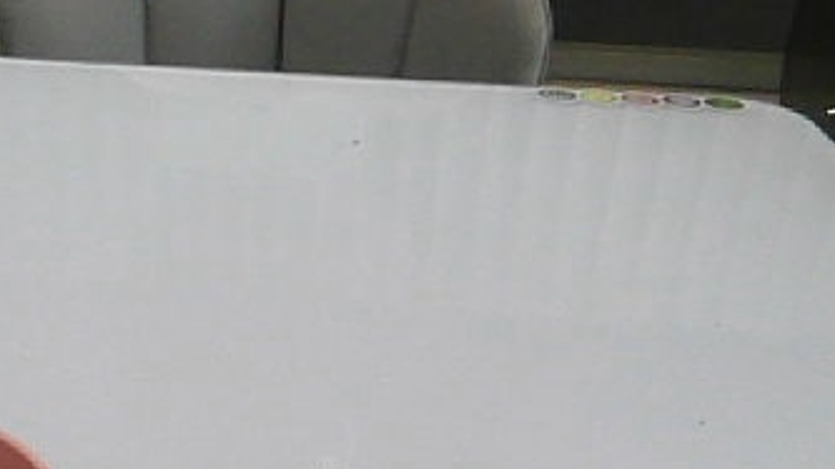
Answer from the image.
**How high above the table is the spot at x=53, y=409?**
about 0.000 meters

